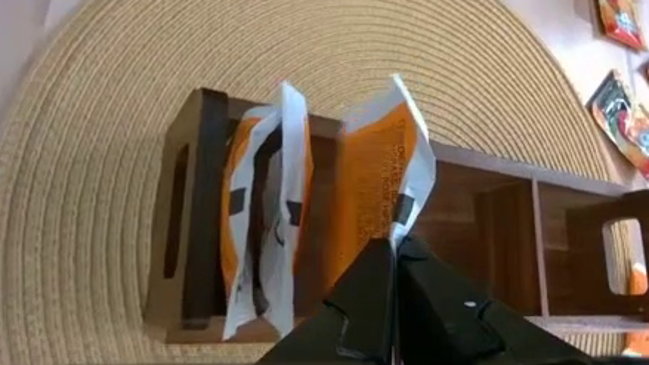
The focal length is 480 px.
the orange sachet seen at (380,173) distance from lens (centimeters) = 11.8
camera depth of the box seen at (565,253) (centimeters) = 28.1
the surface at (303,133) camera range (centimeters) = 12.8
